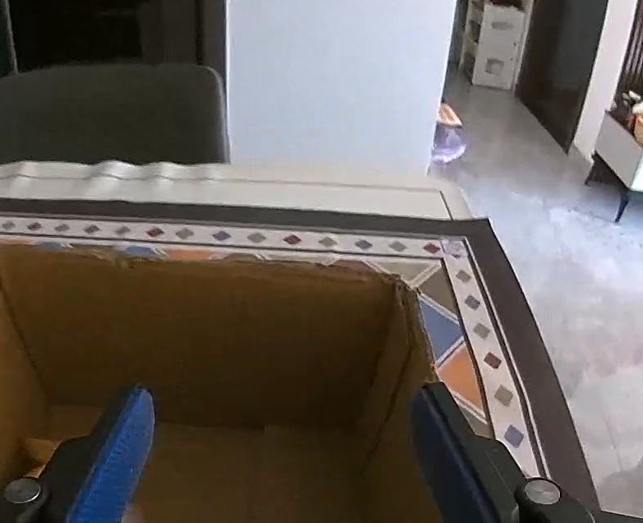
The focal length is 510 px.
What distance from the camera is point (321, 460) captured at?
12.24 inches

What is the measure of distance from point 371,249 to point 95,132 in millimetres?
405

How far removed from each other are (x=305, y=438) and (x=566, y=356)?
4.489ft

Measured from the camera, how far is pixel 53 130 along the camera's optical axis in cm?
61.6

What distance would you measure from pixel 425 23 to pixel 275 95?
45.5cm

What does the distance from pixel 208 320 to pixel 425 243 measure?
32.2 cm

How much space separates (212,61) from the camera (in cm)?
126.0

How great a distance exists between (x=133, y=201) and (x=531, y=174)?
2195mm

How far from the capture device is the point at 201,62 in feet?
4.151

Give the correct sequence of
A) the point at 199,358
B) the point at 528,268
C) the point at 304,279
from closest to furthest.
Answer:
the point at 304,279 < the point at 199,358 < the point at 528,268

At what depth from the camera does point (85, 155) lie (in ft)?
2.061

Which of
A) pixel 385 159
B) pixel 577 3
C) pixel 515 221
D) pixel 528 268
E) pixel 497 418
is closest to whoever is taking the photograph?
pixel 497 418

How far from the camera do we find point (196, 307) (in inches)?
10.12

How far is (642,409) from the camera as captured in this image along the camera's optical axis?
1283 millimetres

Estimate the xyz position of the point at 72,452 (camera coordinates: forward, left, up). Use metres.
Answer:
(0.084, 0.047, -0.037)

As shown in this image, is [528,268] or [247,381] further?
[528,268]

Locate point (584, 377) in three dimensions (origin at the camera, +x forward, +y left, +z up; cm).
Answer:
(137.2, -80.4, -35.2)

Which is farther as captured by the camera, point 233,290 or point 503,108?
point 503,108

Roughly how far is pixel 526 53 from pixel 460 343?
10.806 feet

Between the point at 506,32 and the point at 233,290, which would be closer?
the point at 233,290

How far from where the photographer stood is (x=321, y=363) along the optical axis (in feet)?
0.933

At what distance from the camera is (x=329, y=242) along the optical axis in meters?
0.518

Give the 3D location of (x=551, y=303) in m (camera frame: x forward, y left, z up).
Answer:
(1.606, -0.786, -0.145)
